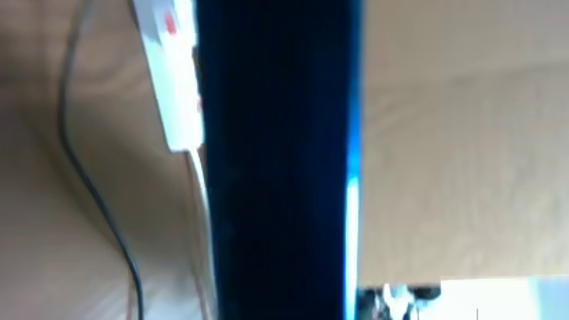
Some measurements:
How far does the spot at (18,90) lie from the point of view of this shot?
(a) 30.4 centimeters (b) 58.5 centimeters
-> a
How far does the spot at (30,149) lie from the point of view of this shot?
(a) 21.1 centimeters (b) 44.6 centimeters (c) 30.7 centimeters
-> c
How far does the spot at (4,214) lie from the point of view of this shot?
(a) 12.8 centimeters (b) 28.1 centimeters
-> b
